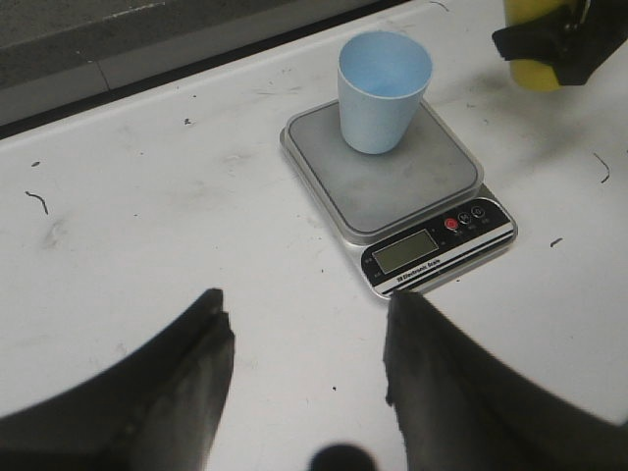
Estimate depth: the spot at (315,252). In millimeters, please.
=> 422 mm
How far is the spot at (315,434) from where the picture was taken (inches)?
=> 13.7 in
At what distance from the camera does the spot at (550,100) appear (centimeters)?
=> 52.8 cm
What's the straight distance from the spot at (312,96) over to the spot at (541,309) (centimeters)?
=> 30.5 cm
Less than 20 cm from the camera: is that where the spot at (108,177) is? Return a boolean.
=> false
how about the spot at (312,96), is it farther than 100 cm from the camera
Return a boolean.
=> false
